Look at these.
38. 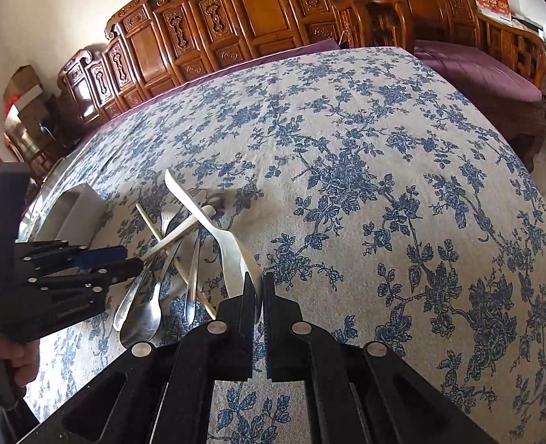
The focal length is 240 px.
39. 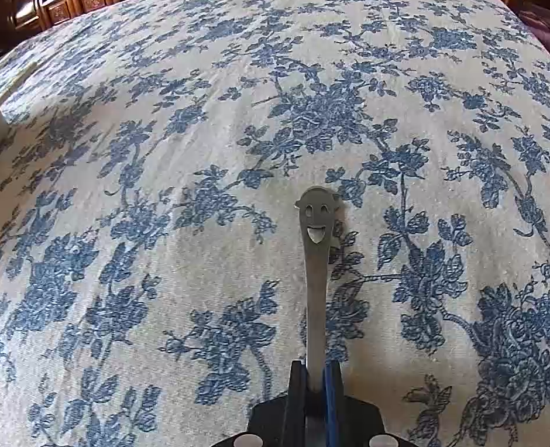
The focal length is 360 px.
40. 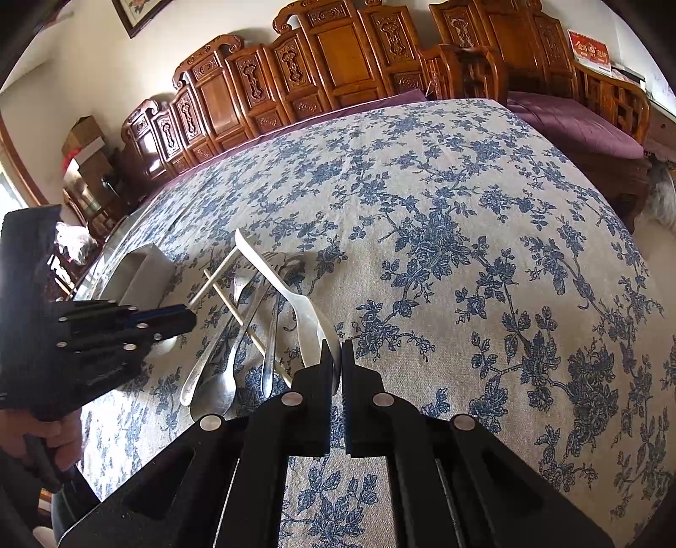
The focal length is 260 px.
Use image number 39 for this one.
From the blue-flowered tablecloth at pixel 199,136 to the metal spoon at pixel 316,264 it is 4.8 inches.
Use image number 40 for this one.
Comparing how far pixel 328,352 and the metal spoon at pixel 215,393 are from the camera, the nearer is pixel 328,352.
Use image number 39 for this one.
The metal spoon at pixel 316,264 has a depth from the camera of 5.9 inches.
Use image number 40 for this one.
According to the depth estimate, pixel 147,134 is 47.6 inches from the camera.
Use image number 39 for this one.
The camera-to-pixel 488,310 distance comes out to 5.0 inches.
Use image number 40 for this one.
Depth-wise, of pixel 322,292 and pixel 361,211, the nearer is pixel 322,292.
